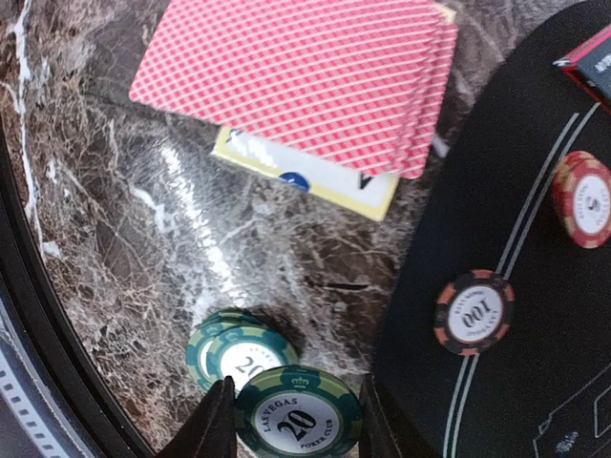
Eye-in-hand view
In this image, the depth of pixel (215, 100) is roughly nine centimetres.
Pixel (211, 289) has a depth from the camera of fourteen centimetres.
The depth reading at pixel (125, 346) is fourteen centimetres.
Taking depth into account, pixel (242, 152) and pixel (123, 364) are thirteen centimetres apart.
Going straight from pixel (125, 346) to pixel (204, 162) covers ten centimetres.
